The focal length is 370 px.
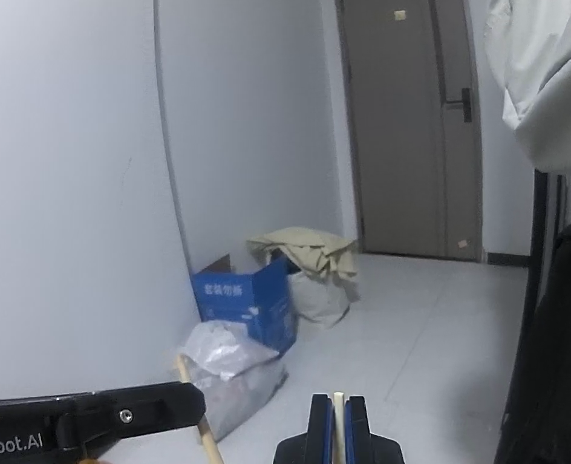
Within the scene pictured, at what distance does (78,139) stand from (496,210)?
2168mm

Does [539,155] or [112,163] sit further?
[112,163]

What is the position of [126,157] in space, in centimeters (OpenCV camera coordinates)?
(-53.0, -26.6, 115.6)

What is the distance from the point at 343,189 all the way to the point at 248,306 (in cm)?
142.2

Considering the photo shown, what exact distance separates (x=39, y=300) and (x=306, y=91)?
1776 millimetres

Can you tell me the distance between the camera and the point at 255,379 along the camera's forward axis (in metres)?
1.139

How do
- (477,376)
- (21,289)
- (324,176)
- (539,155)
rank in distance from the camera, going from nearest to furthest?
(539,155)
(21,289)
(477,376)
(324,176)

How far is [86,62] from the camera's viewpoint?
98.5 centimetres

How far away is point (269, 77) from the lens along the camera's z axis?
1.815 metres

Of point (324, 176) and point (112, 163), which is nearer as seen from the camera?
point (112, 163)

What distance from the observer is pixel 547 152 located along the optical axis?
207 millimetres

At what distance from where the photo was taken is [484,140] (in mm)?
1965

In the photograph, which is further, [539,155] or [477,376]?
[477,376]

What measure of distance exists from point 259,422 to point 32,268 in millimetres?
839

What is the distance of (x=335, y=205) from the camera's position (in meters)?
2.453

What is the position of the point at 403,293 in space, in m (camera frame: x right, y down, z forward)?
(0.606, 0.309, 1.830)

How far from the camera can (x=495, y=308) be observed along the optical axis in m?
1.526

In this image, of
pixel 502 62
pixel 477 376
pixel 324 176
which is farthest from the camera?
pixel 324 176

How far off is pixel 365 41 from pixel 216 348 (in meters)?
2.071

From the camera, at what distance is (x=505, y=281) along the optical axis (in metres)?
1.795

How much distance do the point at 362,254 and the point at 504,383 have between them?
5.190 ft

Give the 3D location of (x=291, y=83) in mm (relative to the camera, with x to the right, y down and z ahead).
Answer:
(12, -837, 1984)

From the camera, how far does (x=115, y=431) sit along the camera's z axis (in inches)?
4.21
